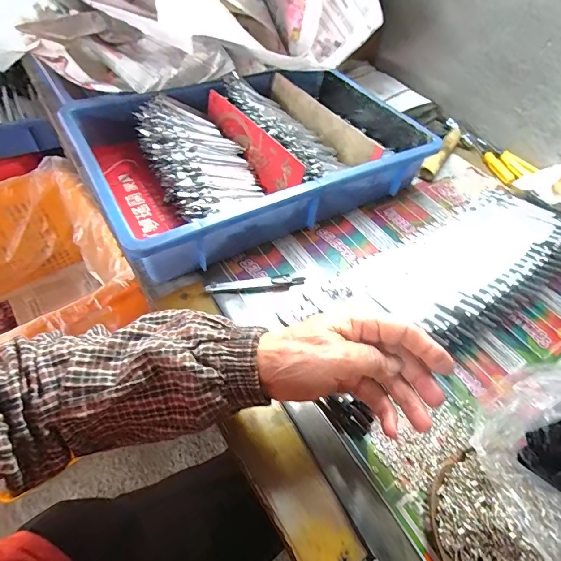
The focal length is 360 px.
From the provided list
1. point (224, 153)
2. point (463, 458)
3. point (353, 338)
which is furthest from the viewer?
point (224, 153)

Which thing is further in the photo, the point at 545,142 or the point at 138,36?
the point at 545,142

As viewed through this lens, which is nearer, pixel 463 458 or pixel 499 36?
pixel 463 458

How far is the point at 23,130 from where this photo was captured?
72.9 cm

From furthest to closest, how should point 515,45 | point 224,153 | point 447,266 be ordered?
point 515,45 → point 224,153 → point 447,266

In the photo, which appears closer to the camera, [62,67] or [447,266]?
[447,266]

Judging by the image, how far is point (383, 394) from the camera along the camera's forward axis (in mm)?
268

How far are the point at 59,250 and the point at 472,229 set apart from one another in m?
0.81

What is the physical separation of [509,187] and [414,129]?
0.18 m

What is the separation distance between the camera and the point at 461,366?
367 millimetres

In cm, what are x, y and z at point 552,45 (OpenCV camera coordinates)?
(38.6, -33.4, 50.9)

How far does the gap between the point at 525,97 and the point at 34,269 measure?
968 mm

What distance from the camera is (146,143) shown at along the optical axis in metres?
0.47

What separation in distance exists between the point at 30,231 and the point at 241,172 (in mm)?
517

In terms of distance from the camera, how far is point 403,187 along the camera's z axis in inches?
21.01

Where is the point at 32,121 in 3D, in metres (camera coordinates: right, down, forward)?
(-0.500, -0.322, 0.725)

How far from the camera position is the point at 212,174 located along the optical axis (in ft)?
1.44

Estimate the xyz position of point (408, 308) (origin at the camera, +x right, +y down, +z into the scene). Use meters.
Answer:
(0.130, 0.029, 0.362)

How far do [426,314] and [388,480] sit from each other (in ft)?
0.50

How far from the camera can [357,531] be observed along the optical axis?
0.27 m

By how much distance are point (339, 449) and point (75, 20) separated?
0.57 m

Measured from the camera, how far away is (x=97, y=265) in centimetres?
66.0

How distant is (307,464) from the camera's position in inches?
11.73
